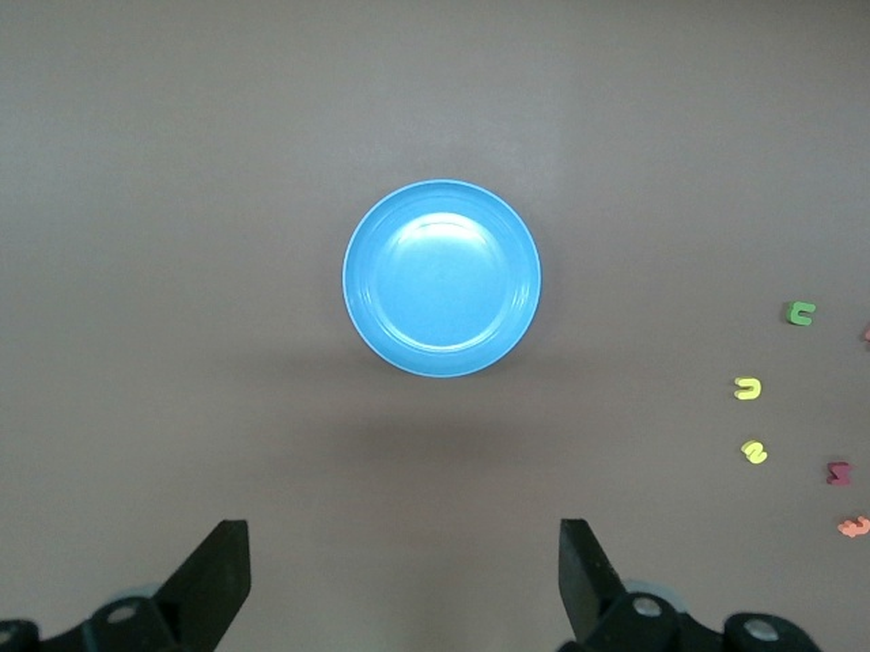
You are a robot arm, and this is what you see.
Aiming the tool tip at the blue plate seen at column 442, row 265 without moving forward requires 0.5 inches right and 3.8 inches up.
The blue plate seen at column 442, row 265 lies at roughly 21.1 inches from the camera.
